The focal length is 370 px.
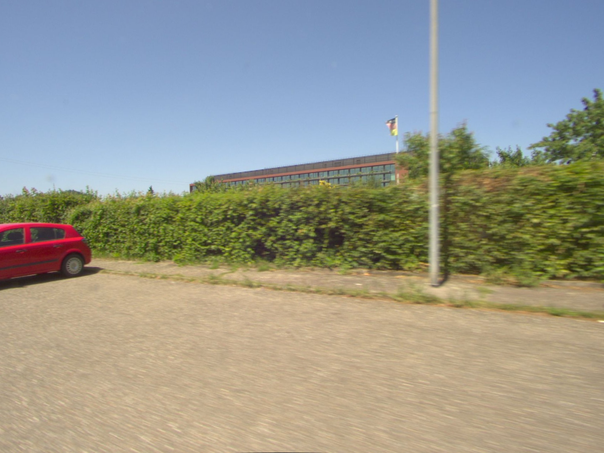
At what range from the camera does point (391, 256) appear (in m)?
8.08

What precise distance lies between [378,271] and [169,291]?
4448 mm

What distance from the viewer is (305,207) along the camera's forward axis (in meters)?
8.82

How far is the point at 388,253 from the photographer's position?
8.15 meters

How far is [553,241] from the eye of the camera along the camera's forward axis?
6645mm

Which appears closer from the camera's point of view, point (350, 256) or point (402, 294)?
point (402, 294)

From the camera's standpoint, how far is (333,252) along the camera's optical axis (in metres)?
8.89

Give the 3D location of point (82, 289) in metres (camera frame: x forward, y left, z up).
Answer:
(7.76, 4.78, -1.32)

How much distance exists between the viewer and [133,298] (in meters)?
6.89

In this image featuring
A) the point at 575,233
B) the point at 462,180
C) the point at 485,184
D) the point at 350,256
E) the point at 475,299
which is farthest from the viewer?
the point at 350,256

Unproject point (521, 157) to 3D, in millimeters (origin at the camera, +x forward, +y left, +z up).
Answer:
(36002, -20397, 6174)

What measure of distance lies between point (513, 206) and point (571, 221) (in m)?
0.88

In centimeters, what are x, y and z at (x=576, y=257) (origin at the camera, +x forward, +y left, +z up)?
(689, -486, -53)

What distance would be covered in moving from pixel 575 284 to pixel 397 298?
3.07m

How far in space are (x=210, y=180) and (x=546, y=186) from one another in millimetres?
27414

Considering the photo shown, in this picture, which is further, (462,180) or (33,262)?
(33,262)

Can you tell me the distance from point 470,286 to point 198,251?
23.4 ft

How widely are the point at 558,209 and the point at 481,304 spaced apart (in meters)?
3.31

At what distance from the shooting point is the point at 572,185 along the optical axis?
256 inches

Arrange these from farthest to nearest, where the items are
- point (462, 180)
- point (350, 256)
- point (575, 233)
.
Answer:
point (350, 256)
point (462, 180)
point (575, 233)

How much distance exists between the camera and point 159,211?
11.3m

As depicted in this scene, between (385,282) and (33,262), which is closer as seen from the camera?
(385,282)

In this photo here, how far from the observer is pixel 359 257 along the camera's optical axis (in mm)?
8506
